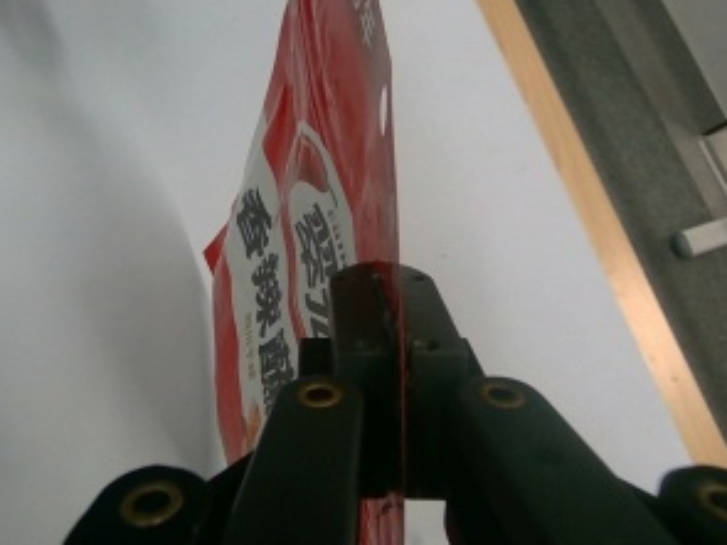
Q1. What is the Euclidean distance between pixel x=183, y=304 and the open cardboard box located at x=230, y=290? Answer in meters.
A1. no open cardboard box in this image

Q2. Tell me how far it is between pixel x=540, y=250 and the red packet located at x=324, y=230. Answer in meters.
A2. 0.309 metres

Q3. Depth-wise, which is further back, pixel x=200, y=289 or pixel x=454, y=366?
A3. pixel x=200, y=289

